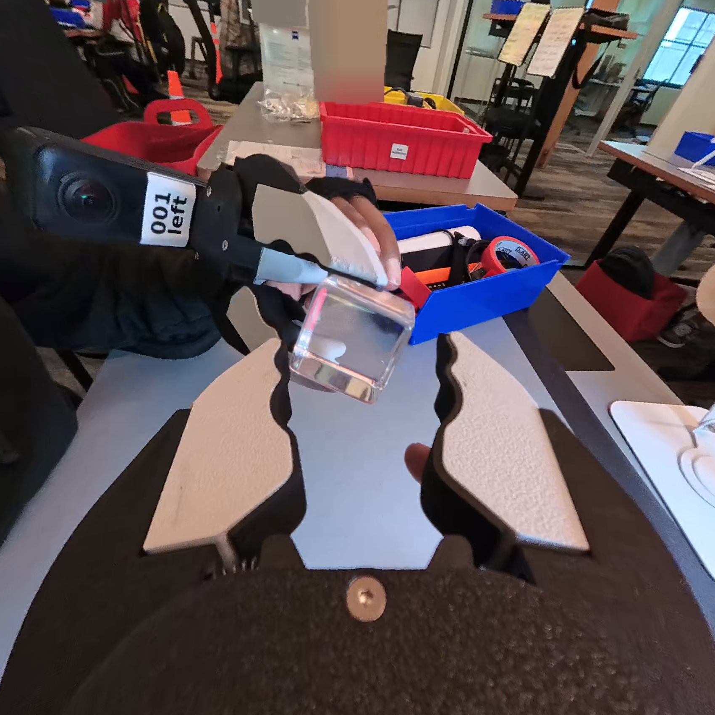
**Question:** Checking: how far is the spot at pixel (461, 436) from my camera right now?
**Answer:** Its depth is about 81 millimetres.

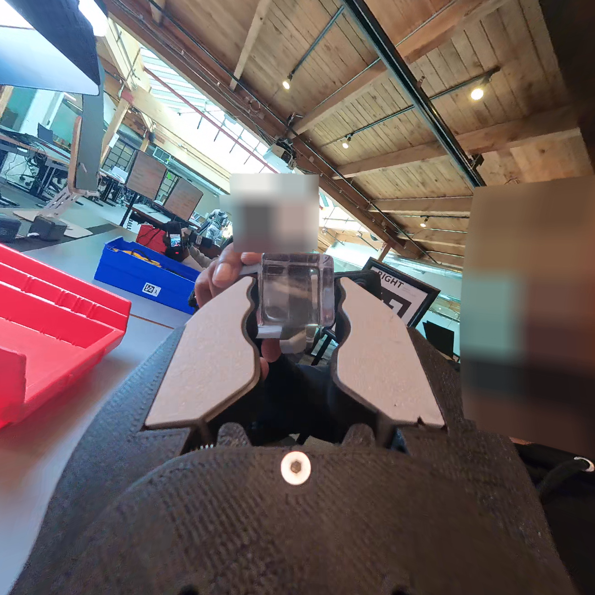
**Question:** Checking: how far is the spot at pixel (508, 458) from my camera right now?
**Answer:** Its depth is about 56 millimetres.

